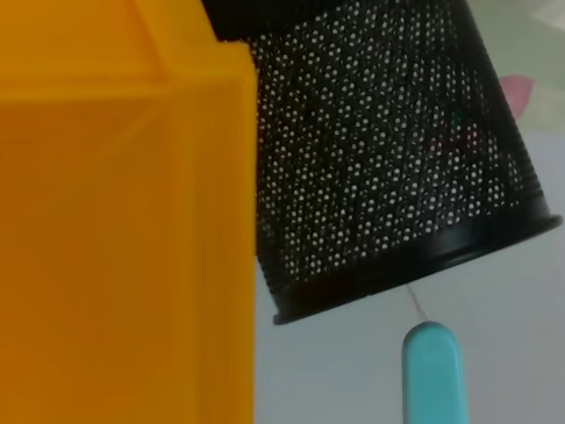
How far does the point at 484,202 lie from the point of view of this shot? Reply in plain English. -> The depth of the point at 484,202 is 16.7 centimeters.
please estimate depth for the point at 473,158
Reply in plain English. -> The depth of the point at 473,158 is 17.1 centimeters.
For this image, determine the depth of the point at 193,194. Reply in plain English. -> The camera sees the point at 193,194 at a depth of 11.8 centimeters.
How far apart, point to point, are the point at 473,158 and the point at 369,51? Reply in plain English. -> The real-world distance between the point at 473,158 and the point at 369,51 is approximately 3.6 centimeters.
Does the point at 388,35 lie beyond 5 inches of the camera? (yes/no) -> Yes.
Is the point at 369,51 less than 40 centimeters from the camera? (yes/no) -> Yes.
